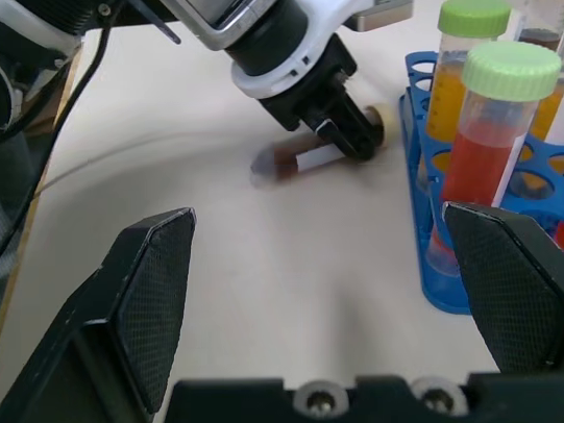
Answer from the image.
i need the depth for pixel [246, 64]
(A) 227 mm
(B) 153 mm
A
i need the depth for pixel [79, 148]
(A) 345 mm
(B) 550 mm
A
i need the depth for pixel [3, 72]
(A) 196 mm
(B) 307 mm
A
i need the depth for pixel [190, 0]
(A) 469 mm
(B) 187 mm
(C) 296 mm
B
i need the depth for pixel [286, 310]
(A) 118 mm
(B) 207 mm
B
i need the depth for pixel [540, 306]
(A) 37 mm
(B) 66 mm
B
